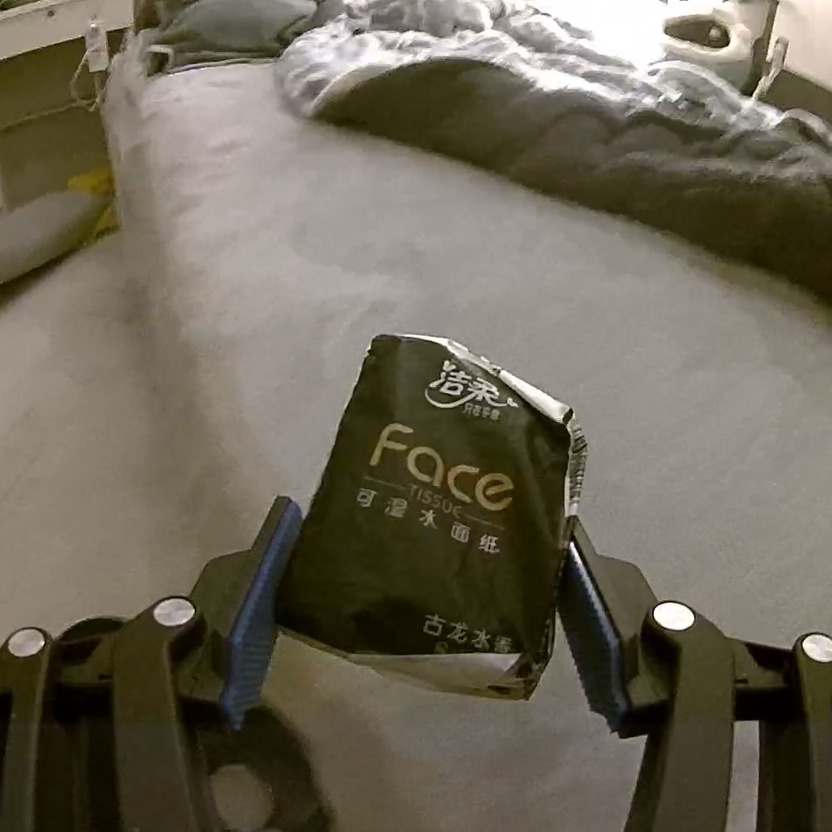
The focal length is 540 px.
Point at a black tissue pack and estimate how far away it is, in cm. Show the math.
Pixel: (435, 495)
Edges: (323, 471), (564, 564)
Size in pixels = √((564 − 323)² + (564 − 471)²) = 258 px
True size ≈ 5.2 cm
Depth = focal length × true size ÷ size in pixels = 540 × 5.2 ÷ 258 = 10.9 cm
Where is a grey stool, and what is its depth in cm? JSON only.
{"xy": [17, 242], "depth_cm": 97.0}
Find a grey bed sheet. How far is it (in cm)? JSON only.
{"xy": [339, 286], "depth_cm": 32.4}
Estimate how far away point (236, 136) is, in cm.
54.7
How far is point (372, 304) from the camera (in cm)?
31.1
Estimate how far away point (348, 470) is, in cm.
10.7
